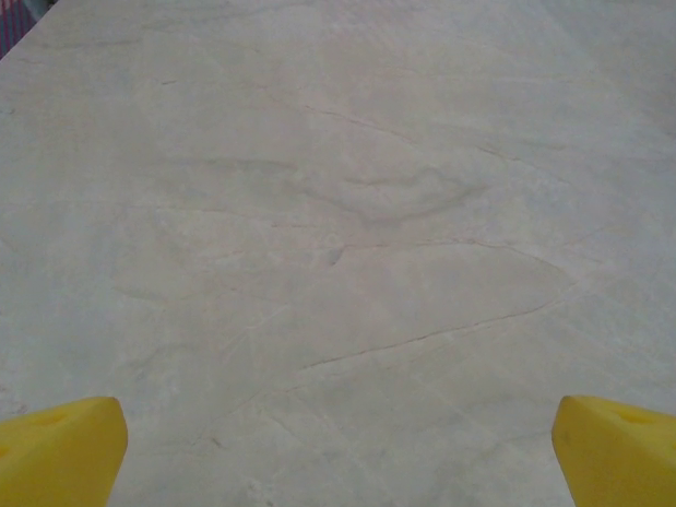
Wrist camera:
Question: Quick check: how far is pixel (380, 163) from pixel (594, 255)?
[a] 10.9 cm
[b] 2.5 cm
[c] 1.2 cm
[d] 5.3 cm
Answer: a

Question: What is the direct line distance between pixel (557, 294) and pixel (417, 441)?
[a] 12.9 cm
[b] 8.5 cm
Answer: b

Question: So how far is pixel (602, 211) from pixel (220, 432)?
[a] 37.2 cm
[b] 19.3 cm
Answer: b

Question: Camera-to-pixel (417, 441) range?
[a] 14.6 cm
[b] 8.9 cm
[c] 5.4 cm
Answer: a

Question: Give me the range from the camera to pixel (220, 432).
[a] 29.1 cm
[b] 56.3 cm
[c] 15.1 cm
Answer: c

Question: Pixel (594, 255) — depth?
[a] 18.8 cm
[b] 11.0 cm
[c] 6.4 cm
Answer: a

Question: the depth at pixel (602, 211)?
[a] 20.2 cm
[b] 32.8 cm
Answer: a

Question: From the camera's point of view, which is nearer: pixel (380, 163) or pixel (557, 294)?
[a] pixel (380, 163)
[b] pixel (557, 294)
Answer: b

